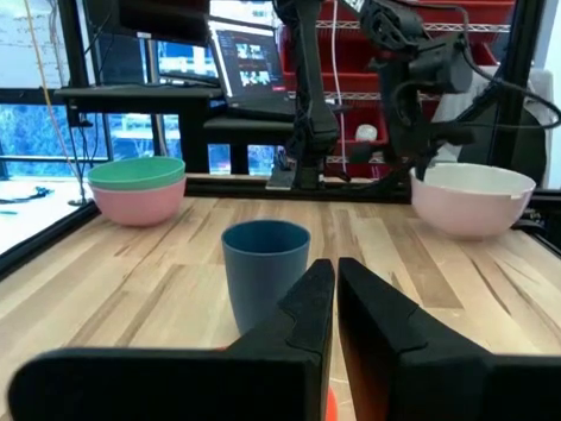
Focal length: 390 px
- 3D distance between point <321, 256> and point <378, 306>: 46 centimeters
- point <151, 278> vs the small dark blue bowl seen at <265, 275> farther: Point <151, 278>
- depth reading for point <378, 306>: 7 centimeters
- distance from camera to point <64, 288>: 45 centimeters
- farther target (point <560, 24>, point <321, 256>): Point <560, 24>
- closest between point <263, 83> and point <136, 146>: Point <263, 83>
